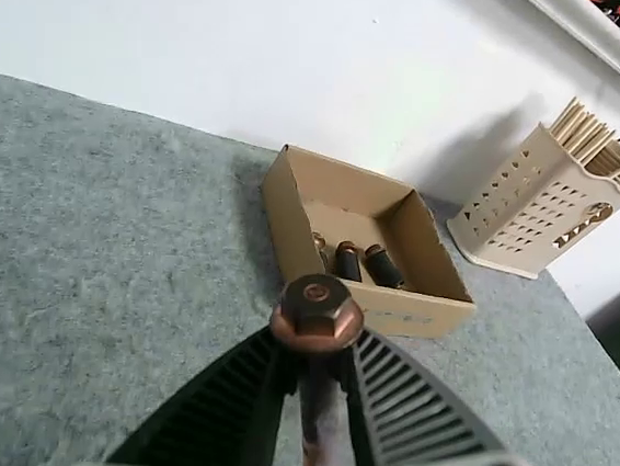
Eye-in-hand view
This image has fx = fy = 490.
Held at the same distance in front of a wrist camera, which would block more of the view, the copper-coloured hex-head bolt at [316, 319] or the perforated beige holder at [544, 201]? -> the perforated beige holder
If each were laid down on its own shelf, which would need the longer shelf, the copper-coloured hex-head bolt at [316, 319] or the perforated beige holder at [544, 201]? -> the perforated beige holder
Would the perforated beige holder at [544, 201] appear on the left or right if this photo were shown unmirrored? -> right
